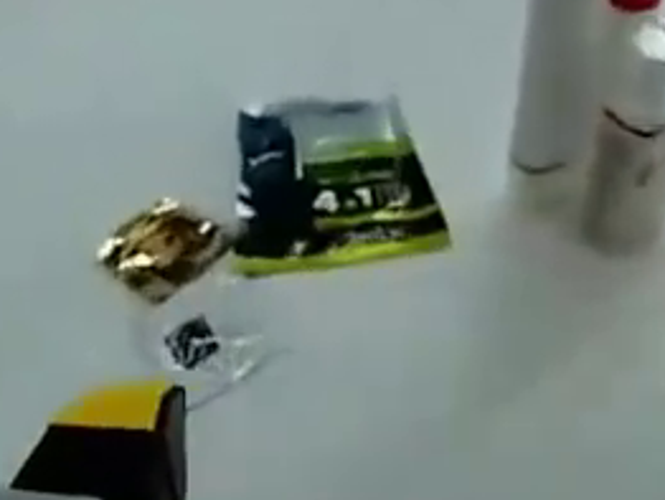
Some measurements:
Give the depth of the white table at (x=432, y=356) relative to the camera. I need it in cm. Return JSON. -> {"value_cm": 25}
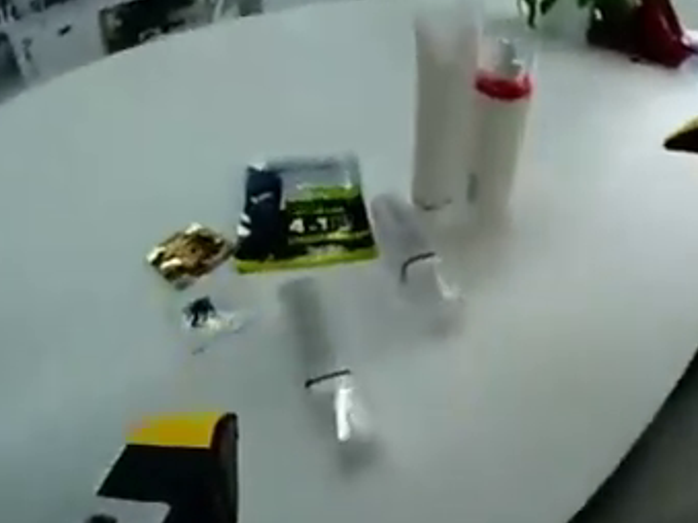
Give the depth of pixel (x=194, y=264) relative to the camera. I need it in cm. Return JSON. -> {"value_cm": 36}
